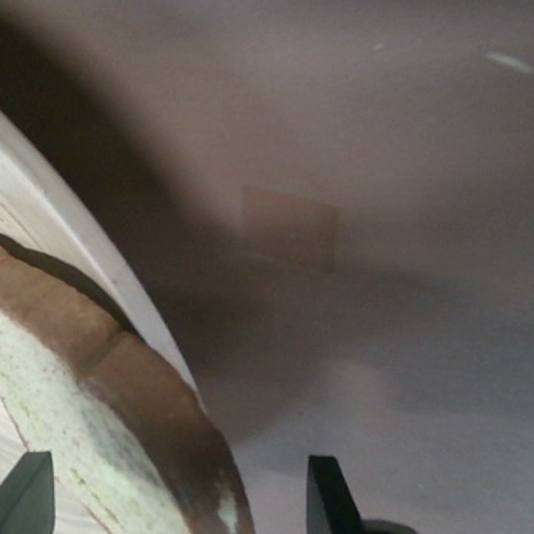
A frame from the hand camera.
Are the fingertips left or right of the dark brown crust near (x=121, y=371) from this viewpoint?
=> Right
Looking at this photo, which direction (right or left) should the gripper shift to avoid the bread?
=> Right
